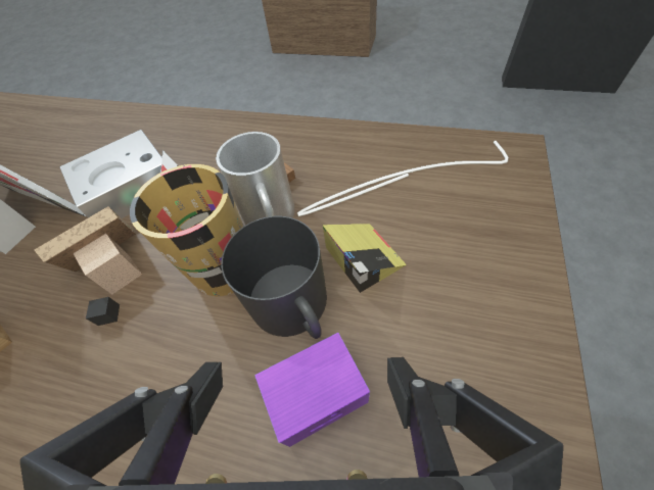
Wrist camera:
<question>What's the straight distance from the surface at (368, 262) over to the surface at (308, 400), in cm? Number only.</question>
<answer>15.7</answer>
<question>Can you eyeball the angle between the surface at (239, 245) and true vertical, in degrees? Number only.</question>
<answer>0</answer>
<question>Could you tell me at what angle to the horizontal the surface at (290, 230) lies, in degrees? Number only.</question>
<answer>90</answer>
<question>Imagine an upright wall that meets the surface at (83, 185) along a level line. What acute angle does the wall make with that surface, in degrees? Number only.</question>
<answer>89</answer>
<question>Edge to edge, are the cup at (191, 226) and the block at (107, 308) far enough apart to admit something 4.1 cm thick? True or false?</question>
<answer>True</answer>
